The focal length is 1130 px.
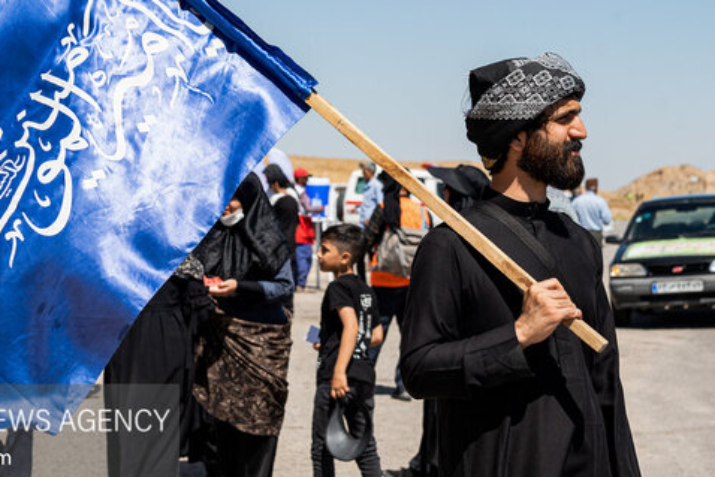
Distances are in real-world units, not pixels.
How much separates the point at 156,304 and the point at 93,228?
8.54 feet

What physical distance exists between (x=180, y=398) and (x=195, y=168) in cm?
285

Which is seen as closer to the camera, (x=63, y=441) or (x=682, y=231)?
(x=63, y=441)

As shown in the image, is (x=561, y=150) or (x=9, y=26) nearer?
(x=561, y=150)

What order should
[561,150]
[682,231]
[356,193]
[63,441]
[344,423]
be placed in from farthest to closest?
[356,193] > [682,231] > [63,441] > [344,423] > [561,150]

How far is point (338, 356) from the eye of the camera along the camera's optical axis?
239 inches

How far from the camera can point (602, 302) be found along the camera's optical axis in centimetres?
310

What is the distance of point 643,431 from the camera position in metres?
8.76

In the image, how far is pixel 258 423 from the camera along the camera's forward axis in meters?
6.44

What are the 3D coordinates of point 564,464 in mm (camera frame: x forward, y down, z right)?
(2793, 553, 507)

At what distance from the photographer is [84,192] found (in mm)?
3599

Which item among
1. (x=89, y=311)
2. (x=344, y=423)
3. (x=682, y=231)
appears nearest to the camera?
(x=89, y=311)

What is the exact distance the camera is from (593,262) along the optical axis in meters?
3.08

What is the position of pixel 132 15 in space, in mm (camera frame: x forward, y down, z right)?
(3740, -739, -746)

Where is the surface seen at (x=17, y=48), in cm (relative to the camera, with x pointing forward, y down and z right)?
(385, -65, -116)

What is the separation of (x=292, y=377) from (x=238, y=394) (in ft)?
15.8

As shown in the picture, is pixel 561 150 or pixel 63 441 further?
pixel 63 441

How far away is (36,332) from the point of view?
3529mm

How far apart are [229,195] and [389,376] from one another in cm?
815

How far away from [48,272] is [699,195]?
14.9 m

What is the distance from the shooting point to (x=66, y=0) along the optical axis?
380 cm

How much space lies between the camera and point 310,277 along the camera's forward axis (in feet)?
74.7

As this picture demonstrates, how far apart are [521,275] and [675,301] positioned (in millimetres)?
12687
